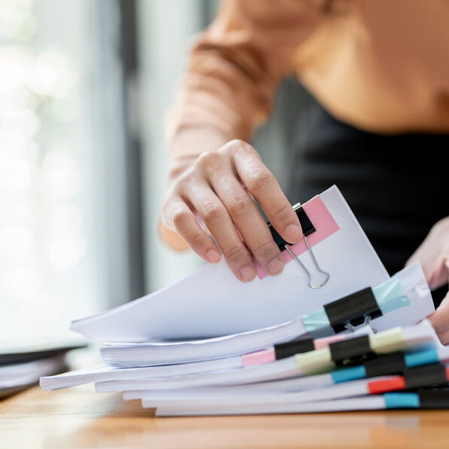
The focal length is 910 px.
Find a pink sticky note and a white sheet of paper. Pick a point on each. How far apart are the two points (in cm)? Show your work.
Pink sticky note: at (316, 236), depth ≈ 61.2 cm
White sheet of paper: at (248, 300), depth ≈ 62.0 cm
Difference across the image ≈ 6.3 cm
Depth difference = 62.0 − 61.2 = 0.8 cm
Total distance = √(difference across the image² + depth difference²) = √(6.3² + 0.8²) = 6.4 cm
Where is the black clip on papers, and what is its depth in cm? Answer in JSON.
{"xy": [306, 233], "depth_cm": 61.3}
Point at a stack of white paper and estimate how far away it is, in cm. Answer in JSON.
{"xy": [270, 331], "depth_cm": 57.4}
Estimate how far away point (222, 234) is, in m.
0.633
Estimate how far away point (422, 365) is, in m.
0.545
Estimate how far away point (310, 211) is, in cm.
61.1
